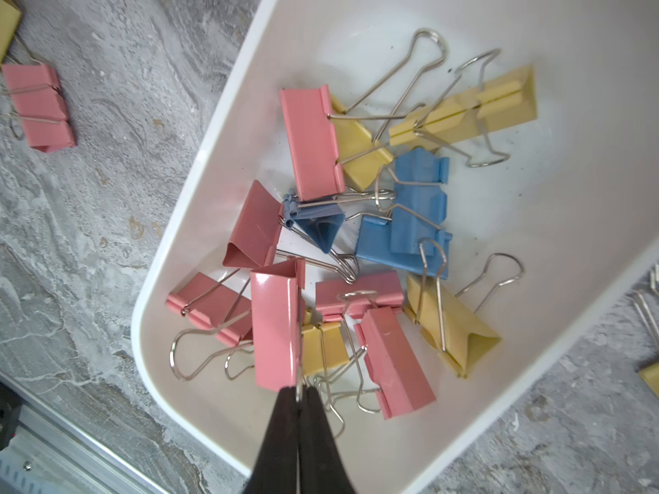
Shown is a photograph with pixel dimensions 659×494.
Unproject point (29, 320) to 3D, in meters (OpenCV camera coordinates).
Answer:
(-0.269, 0.062, 0.221)

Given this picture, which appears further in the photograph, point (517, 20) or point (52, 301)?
point (52, 301)

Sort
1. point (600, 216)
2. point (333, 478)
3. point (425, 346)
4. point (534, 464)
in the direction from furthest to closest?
1. point (534, 464)
2. point (425, 346)
3. point (600, 216)
4. point (333, 478)

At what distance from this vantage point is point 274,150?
0.530 ft

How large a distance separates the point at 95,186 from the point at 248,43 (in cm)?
17.1

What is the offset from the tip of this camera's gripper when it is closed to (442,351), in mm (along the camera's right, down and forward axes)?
(67, 1, 55)

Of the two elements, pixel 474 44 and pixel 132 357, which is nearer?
pixel 474 44

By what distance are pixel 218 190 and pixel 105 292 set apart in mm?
159

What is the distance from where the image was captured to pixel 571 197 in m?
0.152

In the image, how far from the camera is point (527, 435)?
0.656ft

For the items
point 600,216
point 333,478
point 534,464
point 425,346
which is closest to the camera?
point 333,478

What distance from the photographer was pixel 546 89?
15.1cm

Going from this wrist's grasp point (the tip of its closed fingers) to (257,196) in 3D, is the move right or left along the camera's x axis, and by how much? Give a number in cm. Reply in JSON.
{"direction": "left", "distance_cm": 3.2}

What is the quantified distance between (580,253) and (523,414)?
11.9 cm

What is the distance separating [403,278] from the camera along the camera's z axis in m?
0.177

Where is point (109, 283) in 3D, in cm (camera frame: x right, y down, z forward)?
(-17.7, 2.8, 20.4)

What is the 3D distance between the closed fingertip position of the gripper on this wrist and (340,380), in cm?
11.4

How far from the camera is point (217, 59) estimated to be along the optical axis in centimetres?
16.3

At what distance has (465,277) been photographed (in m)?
0.176

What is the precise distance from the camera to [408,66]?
15.1 centimetres

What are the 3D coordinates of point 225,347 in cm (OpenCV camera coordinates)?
(-6.7, 6.0, 17.1)

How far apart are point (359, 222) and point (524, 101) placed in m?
0.089

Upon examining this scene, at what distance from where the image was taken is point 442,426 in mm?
142

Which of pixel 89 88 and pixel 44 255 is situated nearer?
pixel 89 88

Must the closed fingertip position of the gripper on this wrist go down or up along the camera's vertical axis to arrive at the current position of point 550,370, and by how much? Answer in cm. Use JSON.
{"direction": "down", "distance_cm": 2.2}

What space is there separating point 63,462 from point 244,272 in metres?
0.296

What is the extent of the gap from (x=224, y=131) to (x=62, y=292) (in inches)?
8.78
